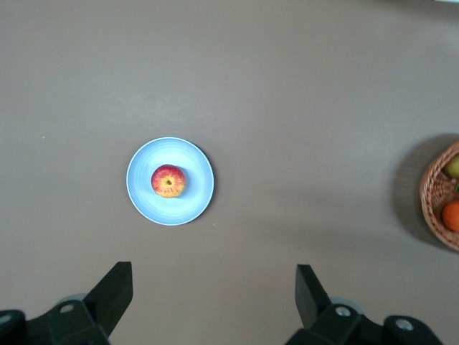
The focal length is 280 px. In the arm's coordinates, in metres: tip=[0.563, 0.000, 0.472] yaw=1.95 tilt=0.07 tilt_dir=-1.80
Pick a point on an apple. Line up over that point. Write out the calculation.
Apple: pixel (168, 177)
Spot straight below the gripper: (239, 192)
Offset right in the picture ~ -0.143 m
Offset up in the picture ~ 0.040 m
Picture right, in the arm's axes = (cos(yaw), sin(yaw)) = (cos(1.95), sin(1.95)) = (-0.370, 0.929)
Picture up, in the arm's axes = (-sin(yaw), cos(yaw)) = (-0.929, -0.370)
Move = offset right * picture right + offset up * picture up = -0.143 * (-0.370, 0.929) + 0.040 * (-0.929, -0.370) = (0.016, -0.148) m
Target = tip + move = (0.563, 0.000) + (0.016, -0.148) = (0.579, -0.148) m
Distance to move = sqrt(0.016**2 + (-0.148)**2) = 0.149 m
Lined up before moving (within 0.02 m)? 0.149 >= 0.02, so no
